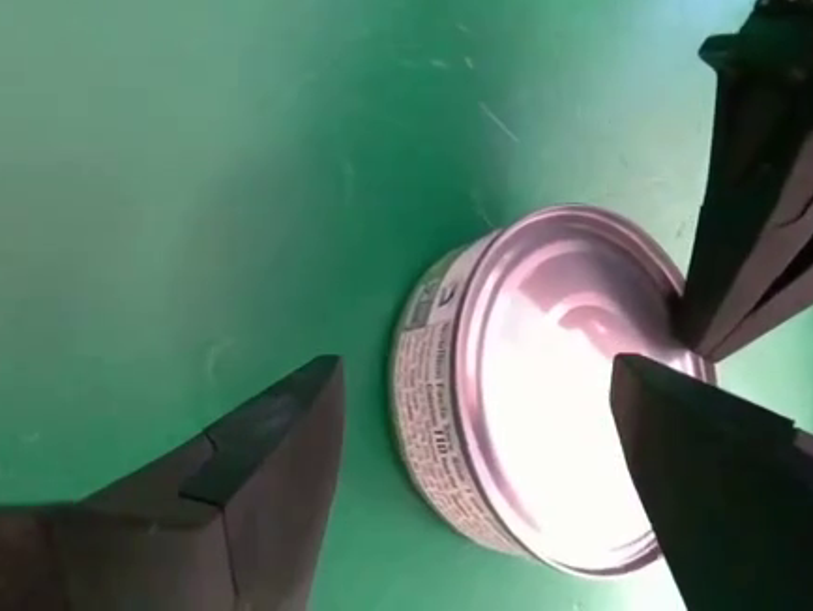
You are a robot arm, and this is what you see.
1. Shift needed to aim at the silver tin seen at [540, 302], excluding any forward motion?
right 1.5 cm, up 0.0 cm
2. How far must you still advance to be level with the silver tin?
3.4 cm
